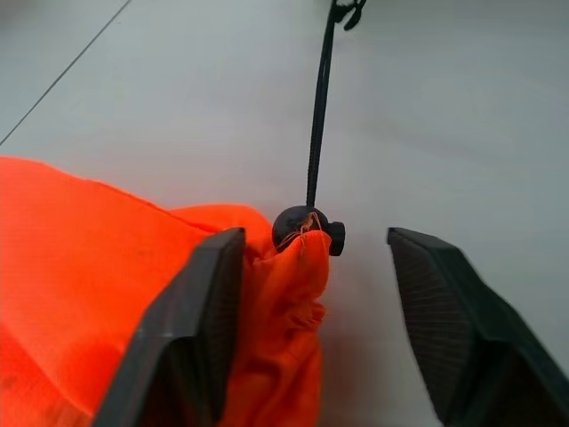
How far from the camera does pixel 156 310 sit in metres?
0.064

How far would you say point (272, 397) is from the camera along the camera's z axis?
86mm

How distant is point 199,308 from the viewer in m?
0.064

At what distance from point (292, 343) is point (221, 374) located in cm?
2.5

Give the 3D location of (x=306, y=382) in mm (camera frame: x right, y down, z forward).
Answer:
(6, 43, 89)

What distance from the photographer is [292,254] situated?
0.291 ft

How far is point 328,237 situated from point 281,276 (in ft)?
0.053

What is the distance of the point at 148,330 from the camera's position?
6.2 centimetres

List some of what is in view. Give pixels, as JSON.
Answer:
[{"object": "round black cord stopper", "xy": [286, 221]}]

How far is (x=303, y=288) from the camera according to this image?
0.301 ft

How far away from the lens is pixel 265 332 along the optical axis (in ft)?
0.298

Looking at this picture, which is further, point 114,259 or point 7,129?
point 7,129

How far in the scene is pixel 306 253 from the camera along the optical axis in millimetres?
89

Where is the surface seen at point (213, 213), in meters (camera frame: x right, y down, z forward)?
(-0.024, -0.001, 0.118)

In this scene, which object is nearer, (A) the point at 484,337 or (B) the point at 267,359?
(A) the point at 484,337

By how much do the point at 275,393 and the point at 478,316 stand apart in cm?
5.1
